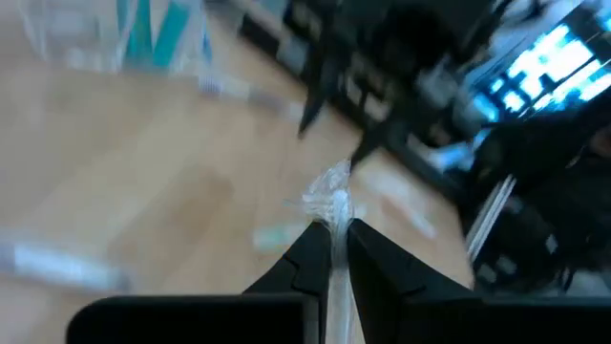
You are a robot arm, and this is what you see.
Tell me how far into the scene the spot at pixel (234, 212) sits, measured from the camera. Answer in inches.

10.8 inches

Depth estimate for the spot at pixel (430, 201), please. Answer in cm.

53.5 centimeters

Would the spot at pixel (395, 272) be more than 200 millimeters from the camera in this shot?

No

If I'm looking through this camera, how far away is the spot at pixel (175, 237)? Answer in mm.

227 millimeters

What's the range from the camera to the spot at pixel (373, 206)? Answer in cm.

41.6 centimeters

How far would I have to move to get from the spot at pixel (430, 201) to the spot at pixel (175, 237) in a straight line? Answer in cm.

43.7 centimeters

